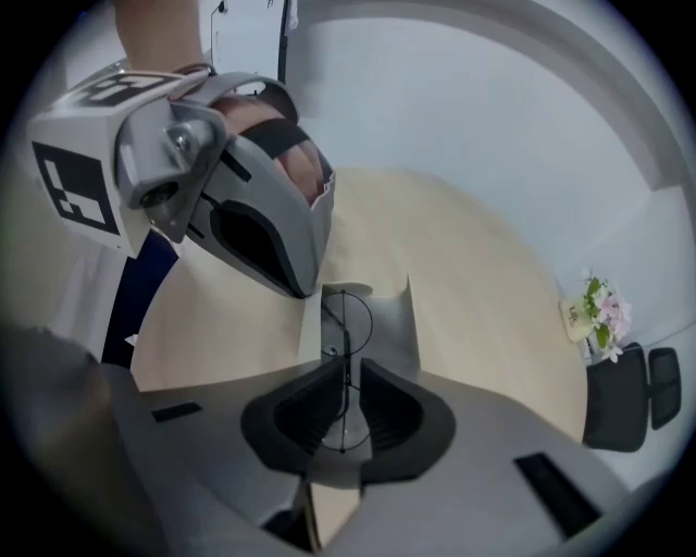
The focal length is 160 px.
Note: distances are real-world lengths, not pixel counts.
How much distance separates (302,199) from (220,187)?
50 millimetres

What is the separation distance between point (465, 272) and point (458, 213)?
0.16 m

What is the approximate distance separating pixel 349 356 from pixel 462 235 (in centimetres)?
28.4

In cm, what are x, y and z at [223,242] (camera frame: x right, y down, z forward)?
(-9.6, -2.7, 10.4)

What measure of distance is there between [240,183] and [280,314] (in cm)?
11.2

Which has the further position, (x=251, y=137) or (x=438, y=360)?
(x=438, y=360)

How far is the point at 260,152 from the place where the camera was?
0.06 metres

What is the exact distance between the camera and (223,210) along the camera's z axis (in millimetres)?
87

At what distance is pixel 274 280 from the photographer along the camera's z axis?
127 millimetres

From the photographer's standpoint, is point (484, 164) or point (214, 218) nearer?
point (214, 218)

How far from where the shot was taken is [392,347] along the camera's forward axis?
0.15 meters

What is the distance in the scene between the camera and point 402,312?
0.545 feet

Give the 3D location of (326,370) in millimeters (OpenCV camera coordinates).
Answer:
(-11, 42, 68)

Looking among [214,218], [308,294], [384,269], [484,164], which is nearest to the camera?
[214,218]

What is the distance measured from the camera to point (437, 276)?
201 millimetres

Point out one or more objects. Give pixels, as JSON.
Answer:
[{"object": "dark chair", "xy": [631, 396]}, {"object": "open pale grey glasses case", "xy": [394, 318]}]

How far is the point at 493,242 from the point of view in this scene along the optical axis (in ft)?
0.93

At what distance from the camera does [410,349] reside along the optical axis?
0.488 feet
